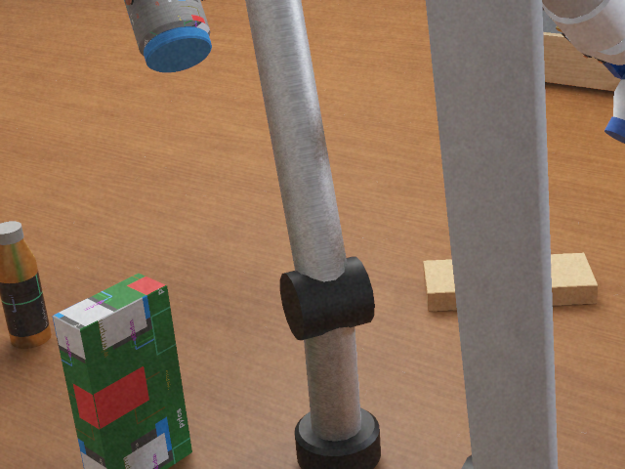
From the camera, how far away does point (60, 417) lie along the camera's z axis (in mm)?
1045

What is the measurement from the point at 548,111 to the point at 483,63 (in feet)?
4.179

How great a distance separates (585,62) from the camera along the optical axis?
5.700 feet

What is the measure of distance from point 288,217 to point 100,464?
268 millimetres

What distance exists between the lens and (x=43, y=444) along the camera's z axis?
1009 millimetres

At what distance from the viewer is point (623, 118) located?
0.920 meters

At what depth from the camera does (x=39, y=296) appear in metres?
1.155

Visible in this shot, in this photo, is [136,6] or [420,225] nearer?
[136,6]

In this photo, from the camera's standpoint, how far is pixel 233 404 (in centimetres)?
104.4

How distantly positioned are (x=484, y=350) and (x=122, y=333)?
397mm

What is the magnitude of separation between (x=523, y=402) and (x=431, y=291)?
579mm

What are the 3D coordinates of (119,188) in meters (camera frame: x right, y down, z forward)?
(-0.277, -0.067, 1.550)

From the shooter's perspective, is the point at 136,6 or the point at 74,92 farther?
the point at 74,92

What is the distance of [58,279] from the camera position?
1306mm

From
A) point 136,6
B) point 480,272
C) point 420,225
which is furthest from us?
point 420,225

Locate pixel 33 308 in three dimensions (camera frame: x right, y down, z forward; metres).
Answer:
(-0.298, 0.079, 1.151)

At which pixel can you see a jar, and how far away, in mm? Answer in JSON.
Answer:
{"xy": [170, 33], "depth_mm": 1180}

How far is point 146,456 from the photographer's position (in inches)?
36.91
